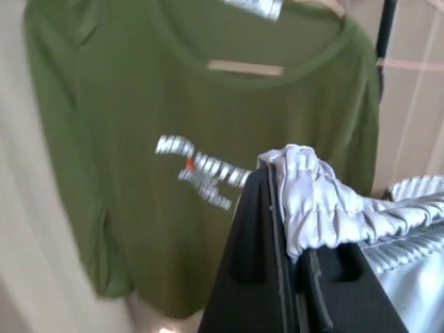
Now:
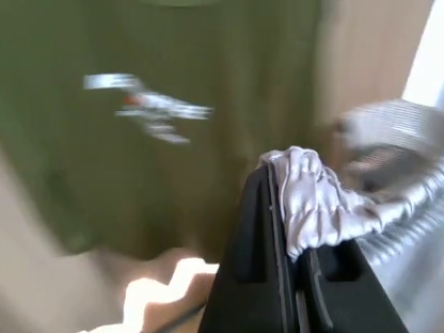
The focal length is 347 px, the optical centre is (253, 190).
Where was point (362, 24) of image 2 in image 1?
[408, 101]
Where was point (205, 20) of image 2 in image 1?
[267, 102]
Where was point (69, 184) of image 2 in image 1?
[117, 232]
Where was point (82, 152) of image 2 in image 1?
[134, 205]
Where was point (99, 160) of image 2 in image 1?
[148, 214]
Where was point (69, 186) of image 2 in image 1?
[116, 234]
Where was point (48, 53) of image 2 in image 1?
[121, 117]
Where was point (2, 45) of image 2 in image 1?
[84, 107]
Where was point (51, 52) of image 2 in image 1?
[124, 117]
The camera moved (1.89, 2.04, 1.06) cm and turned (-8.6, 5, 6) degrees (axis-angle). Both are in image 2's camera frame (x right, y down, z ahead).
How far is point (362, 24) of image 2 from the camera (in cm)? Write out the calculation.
Match in image 1: (408, 101)
Lens distortion: small
Corrected for the turn = (408, 101) rotated by (8.6, -5, -6) degrees = (367, 32)
Parallax in y = 32 - 24 = 8 px, too small to triangulate
Estimated depth ~ 88.5 cm
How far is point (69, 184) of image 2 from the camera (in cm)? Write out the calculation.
Match in image 1: (117, 232)
Lens distortion: small
Corrected for the turn = (117, 232) rotated by (8.6, -5, -6) degrees = (85, 196)
Parallax in x = 85 - 69 = 16 px
Pixels from centre = 85 - 253 = -168 px
Depth = (focal length * move right - pixels from centre * move ahead) / parallax = (347 * 1.89 - (-168) * 1.06) / 16 = (655.83 - (-178.08)) / 16 = 833.91 / 16 = 52.1 cm
